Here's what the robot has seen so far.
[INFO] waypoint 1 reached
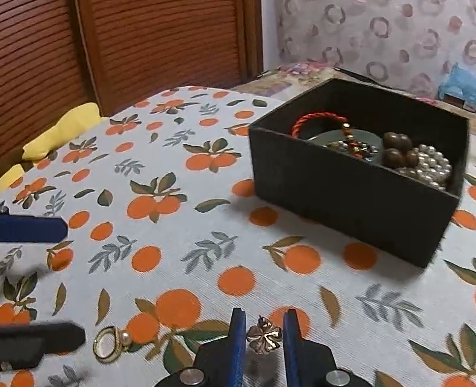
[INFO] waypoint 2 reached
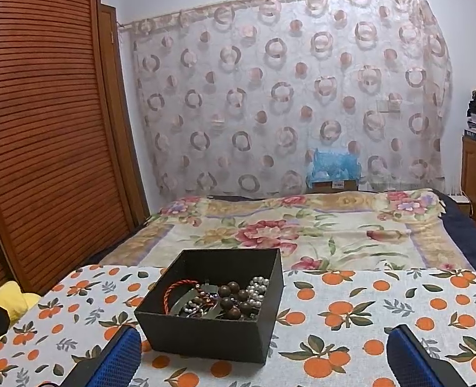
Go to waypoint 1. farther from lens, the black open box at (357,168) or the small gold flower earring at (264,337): The black open box.
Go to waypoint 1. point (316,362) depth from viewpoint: 8.0cm.
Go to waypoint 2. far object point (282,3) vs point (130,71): Point (130,71).
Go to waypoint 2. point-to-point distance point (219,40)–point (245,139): 77.9cm.
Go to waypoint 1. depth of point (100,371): 12.7cm.
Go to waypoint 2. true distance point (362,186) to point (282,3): 142.7cm.
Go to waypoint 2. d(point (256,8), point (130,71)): 107.8cm.
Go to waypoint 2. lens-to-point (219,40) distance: 202.5cm.
